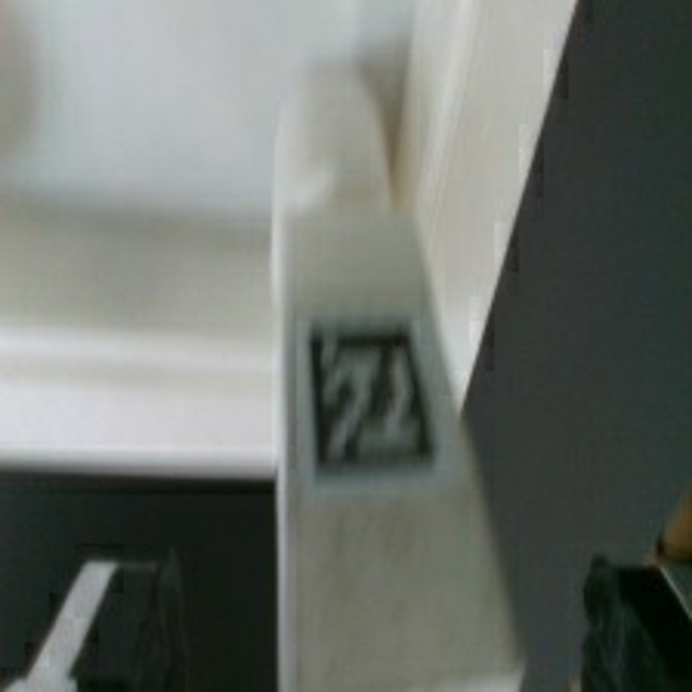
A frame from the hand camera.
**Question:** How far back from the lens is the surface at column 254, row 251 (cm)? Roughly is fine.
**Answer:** Depth: 15 centimeters.

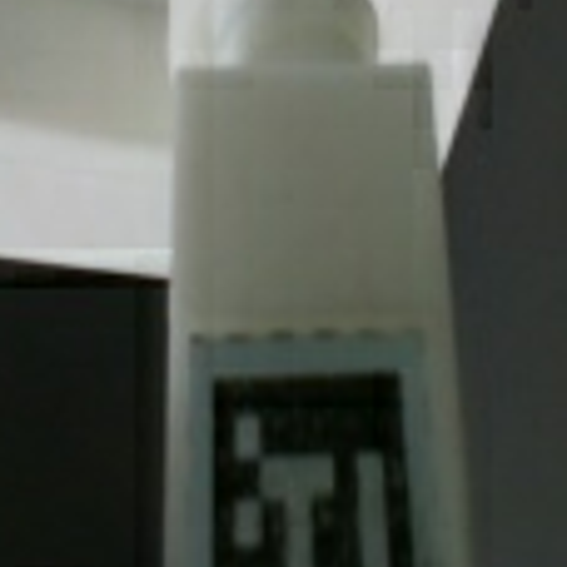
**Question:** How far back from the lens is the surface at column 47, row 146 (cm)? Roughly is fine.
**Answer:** Depth: 16 centimeters.

